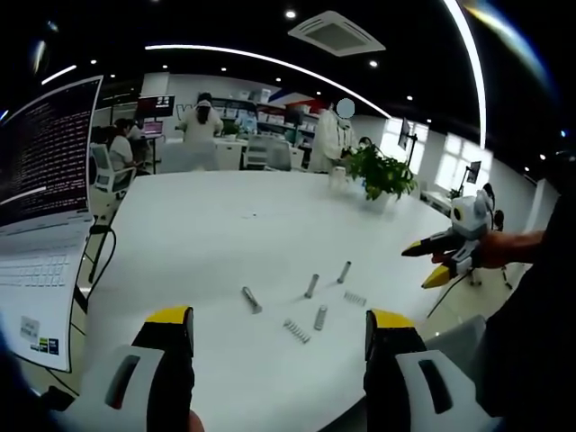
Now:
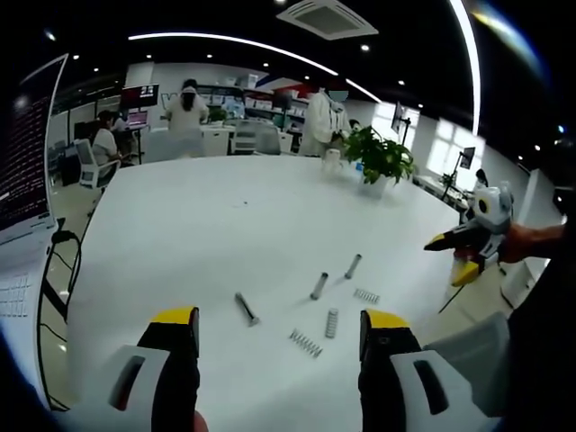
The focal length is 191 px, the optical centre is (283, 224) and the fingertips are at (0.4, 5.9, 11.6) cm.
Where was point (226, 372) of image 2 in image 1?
[229, 349]
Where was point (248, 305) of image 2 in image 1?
[253, 297]
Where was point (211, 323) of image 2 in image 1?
[219, 310]
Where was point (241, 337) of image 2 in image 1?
[245, 322]
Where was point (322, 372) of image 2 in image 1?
[310, 357]
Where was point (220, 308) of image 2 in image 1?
[227, 298]
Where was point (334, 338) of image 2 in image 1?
[321, 330]
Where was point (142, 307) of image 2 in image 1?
[158, 296]
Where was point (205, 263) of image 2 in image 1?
[216, 262]
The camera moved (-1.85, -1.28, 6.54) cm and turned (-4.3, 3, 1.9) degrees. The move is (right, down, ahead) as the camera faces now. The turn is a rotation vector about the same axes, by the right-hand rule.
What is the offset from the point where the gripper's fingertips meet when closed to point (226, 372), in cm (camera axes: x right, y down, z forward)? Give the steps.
Same point in image 1: (229, 349)
Lens distortion: too large to triangulate
Estimated depth ≈ 18.0 cm
Right of the camera ≈ -7.2 cm
Down from the camera ≈ 18.7 cm
Offset = (right, down, depth) - fingertips = (-7.2, 18.7, 18.0) - (0.4, 5.9, 11.6) = (-7.6, 12.8, 6.4) cm
Between the fingers? no
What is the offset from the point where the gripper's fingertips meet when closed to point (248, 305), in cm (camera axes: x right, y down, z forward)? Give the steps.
Same point in image 1: (253, 297)
Lens distortion: small
Corrected for the turn = (253, 297) rotated by (4.3, -3, -1.9) degrees = (246, 283)
Disparity in y = 283 - 305 = -22 px
Pixels from centre = 283 - 224 = 59 px
Depth = (focal length × move down - pixels from centre × move ahead) / disparity = (191 × (-1.28) - 59 × 6.54) / (-22) = (-244.48 - 385.86) / (-22) = -630.34 / (-22) = 28.7 cm
Right of the camera ≈ -5.7 cm
Down from the camera ≈ 13.1 cm
Offset = (right, down, depth) - fingertips = (-5.7, 13.1, 28.7) - (0.4, 5.9, 11.6) = (-6.1, 7.2, 17.1) cm
Between the fingers? no
